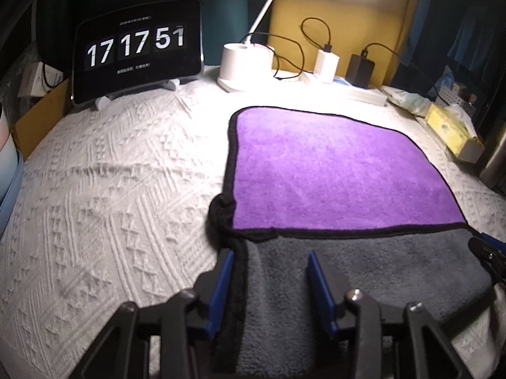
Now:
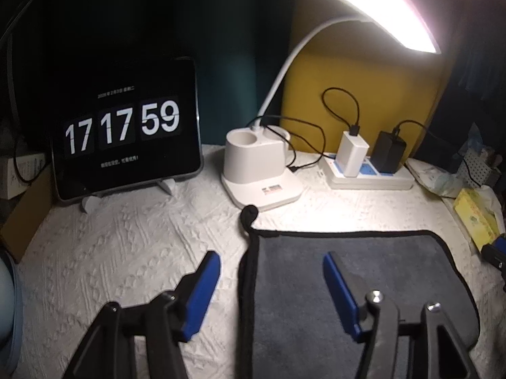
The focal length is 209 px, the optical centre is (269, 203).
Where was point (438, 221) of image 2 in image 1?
[411, 129]
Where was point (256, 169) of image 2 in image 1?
[247, 70]
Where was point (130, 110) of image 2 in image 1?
[147, 32]
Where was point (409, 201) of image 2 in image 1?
[382, 112]
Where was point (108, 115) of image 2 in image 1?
[128, 36]
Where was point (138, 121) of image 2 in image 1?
[152, 39]
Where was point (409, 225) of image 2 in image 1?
[382, 124]
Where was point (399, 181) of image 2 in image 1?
[371, 95]
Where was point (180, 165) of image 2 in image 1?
[185, 69]
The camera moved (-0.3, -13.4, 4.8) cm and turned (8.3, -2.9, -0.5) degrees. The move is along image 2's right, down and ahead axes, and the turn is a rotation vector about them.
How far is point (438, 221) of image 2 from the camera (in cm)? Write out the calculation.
In image 1: (411, 129)
Lens distortion: too large to triangulate
Depth ≈ 29.2 cm
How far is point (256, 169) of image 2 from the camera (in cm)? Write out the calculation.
In image 1: (247, 70)
Lens distortion: too large to triangulate
Depth ≈ 27.9 cm
